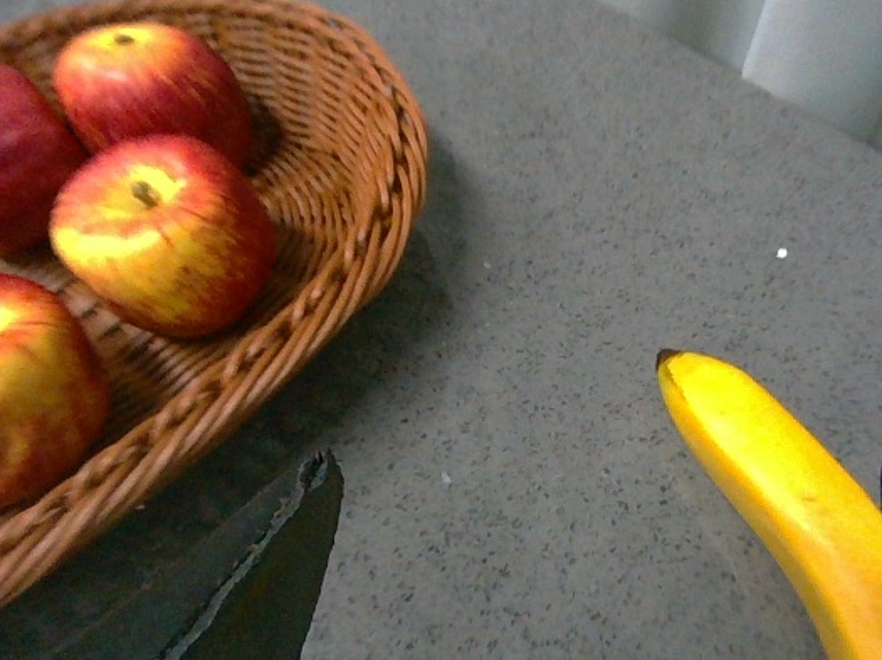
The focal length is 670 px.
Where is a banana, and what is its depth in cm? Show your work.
Location: (822, 526)
Opposite edges: (772, 554), (868, 497)
Span in the image = √((868 - 772)² + (554 - 497)²) = 112 px
Actual span ≈ 3.7 cm
Distance = focal length × actual span / span in the image = 670 × 3.7 / 112 = 22.1 cm
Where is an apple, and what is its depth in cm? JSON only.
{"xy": [138, 78], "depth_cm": 26.6}
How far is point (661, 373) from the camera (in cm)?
26.7
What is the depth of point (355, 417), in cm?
27.7
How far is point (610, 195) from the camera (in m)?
0.356
